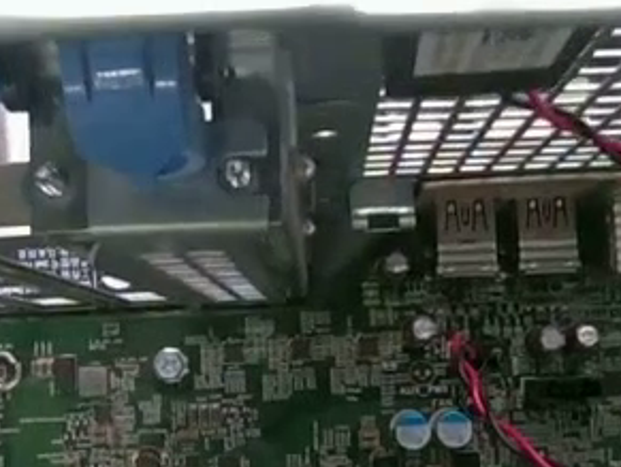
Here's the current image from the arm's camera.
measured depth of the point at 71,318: 19.8 centimetres
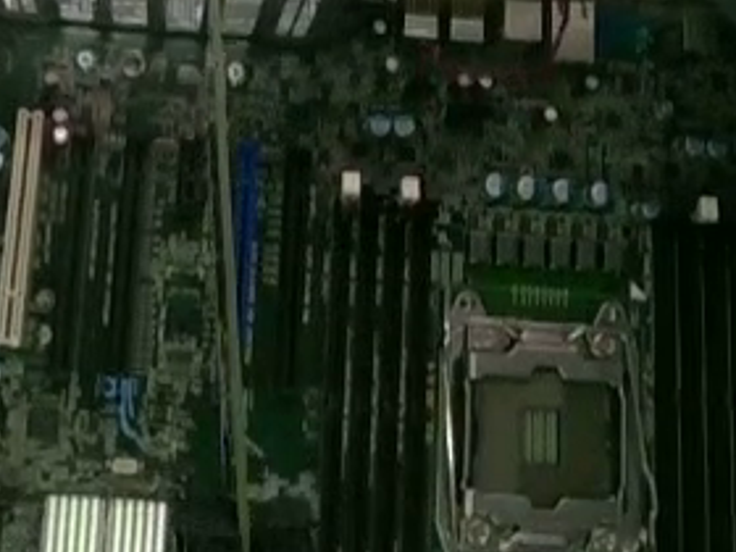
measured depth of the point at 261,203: 39.2 centimetres
